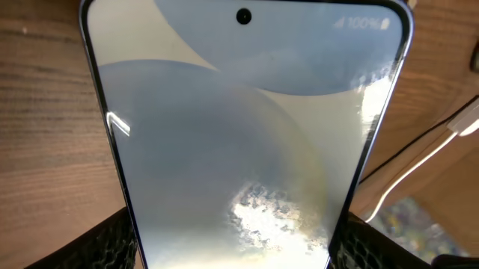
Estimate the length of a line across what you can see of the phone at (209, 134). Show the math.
True span: about 7.4 cm
Opposite edges: (108, 134), (375, 134)
Apparent span = 375 - 108 = 267 px
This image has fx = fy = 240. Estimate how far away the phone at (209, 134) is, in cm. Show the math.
Distance from the camera = focal length * true span / apparent span = 240 * 7.4 / 267 = 6.7 cm
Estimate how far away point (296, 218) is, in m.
0.081
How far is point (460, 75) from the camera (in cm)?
28.8
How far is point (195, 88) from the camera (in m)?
0.064
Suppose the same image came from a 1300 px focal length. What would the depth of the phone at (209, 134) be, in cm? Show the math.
Distance from the camera = focal length * true span / apparent span = 1300 * 7.4 / 267 = 36.0 cm
